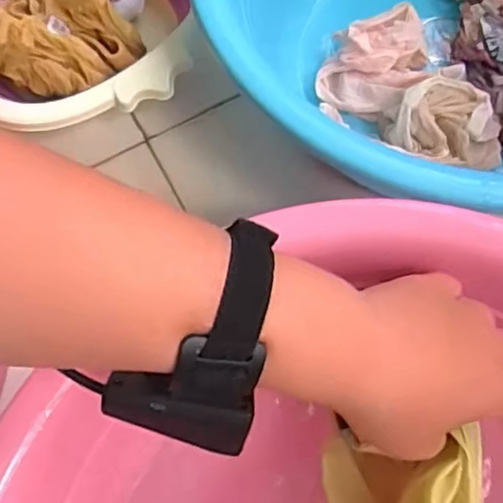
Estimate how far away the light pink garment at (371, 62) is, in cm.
58.5
